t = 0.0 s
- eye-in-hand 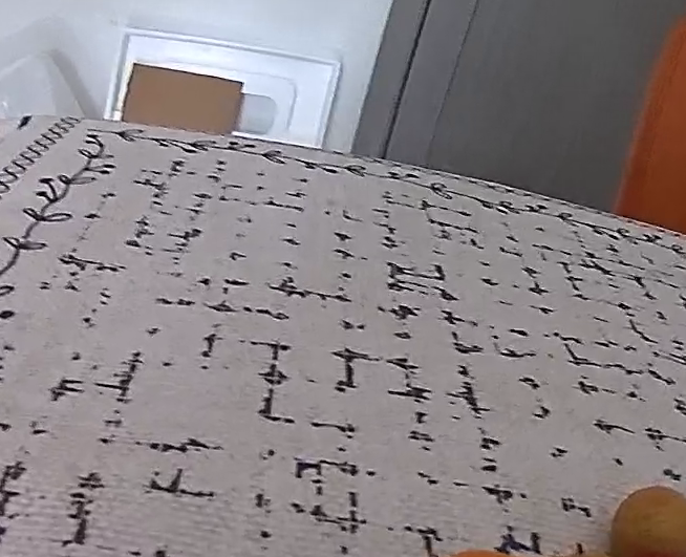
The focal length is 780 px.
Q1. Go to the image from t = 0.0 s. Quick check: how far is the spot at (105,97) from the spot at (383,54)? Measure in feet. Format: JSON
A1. {"result_ft": 2.0}

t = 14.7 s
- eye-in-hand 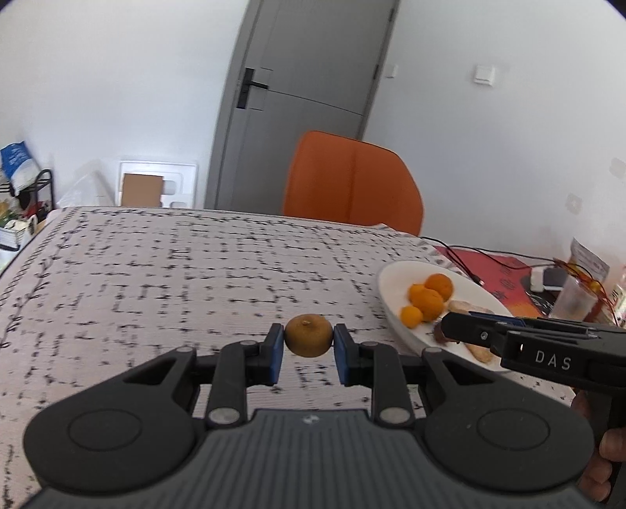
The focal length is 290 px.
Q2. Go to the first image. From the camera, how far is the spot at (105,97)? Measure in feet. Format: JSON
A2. {"result_ft": 5.4}

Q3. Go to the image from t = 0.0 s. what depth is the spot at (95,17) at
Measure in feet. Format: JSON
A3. {"result_ft": 5.1}

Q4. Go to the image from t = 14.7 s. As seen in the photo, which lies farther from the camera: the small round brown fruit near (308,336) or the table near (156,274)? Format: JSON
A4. {"result": "table"}

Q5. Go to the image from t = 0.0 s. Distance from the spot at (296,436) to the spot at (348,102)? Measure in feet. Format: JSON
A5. {"result_ft": 4.9}

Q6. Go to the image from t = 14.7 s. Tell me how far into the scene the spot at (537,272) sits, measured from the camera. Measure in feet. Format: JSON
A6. {"result_ft": 1.8}

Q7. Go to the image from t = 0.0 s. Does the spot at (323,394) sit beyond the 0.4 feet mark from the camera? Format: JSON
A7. {"result": true}

